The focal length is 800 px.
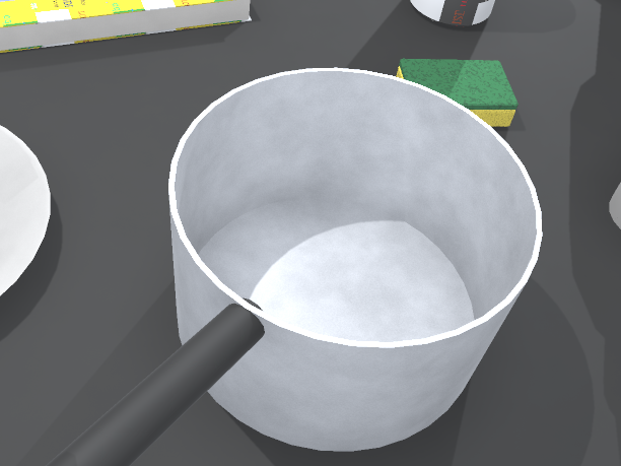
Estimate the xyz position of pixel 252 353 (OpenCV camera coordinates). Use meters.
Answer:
(-0.029, 0.060, 0.395)

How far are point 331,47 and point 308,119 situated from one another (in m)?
0.200

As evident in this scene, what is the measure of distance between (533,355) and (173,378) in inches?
10.55

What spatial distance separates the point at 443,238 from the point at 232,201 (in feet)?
0.476

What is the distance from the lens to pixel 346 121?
51.9 cm

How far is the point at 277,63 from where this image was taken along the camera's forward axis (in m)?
0.669

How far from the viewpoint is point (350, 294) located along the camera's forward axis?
1.702 ft

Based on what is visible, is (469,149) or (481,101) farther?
(481,101)

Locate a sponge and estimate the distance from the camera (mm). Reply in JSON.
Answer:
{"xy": [466, 85], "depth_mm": 639}

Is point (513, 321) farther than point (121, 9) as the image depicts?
No

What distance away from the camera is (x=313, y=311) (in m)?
0.507

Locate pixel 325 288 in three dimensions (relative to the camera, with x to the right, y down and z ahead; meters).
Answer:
(0.010, 0.036, 0.520)

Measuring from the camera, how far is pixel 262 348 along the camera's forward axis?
0.387m

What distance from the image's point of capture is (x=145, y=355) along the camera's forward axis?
1.568 ft

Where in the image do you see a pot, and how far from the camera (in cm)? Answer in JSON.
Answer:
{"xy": [329, 254], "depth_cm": 53.9}

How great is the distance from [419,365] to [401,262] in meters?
0.163

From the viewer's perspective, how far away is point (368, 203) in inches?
22.43

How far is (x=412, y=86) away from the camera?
0.489m
